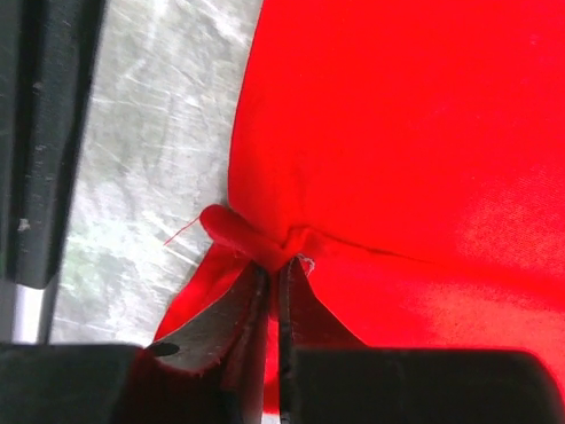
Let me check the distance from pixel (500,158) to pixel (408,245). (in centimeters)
3.8

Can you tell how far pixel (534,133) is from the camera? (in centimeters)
11.9

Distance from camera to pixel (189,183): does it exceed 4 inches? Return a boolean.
true

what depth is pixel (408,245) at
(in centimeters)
14.4

